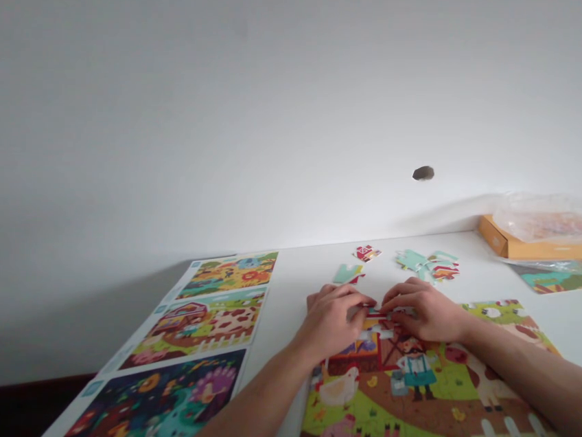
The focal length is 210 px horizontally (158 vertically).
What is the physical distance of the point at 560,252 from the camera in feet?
0.81

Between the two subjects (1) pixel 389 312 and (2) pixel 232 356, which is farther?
(2) pixel 232 356

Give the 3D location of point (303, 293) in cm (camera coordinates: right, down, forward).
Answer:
(2.5, 17.3, 41.5)

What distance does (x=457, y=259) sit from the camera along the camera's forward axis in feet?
1.15

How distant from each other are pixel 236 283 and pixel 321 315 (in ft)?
0.77

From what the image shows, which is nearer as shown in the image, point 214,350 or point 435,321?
point 435,321

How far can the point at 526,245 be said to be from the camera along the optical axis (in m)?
0.27

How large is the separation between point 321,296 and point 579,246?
502 millimetres

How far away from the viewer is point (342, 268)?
440mm

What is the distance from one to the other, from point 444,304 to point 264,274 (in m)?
0.35

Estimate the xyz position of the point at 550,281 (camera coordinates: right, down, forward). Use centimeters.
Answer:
(42.7, 15.5, 23.7)

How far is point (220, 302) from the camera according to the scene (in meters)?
0.46

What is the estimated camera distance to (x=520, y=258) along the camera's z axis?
0.28m

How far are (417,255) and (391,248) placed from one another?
65mm

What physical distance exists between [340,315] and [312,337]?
0.04 meters

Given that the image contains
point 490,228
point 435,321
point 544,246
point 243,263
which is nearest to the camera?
point 435,321

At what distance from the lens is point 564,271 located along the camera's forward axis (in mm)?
229

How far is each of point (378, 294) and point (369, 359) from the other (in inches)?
4.29

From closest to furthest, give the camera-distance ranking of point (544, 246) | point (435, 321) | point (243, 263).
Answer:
1. point (435, 321)
2. point (544, 246)
3. point (243, 263)

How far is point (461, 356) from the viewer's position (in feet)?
0.73

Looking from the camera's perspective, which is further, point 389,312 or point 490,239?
point 490,239

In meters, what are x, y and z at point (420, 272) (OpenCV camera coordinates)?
(0.233, 0.141, 0.360)

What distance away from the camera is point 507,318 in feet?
0.75
